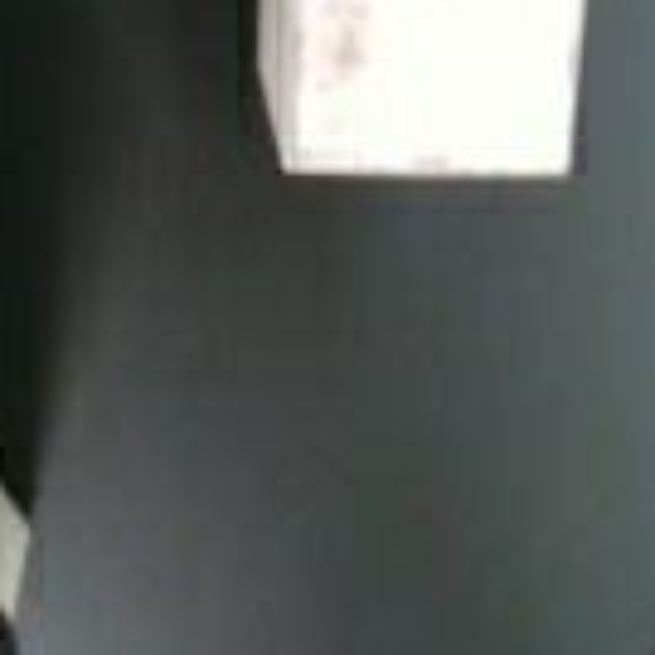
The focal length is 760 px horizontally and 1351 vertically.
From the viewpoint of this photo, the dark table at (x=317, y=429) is 12 cm away.
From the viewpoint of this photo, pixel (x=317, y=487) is 12 cm away.
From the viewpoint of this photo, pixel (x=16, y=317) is 10 cm away.
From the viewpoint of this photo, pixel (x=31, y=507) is 11 cm away.
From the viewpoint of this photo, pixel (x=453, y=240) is 11 cm away.
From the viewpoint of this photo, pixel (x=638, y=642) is 14 cm away.
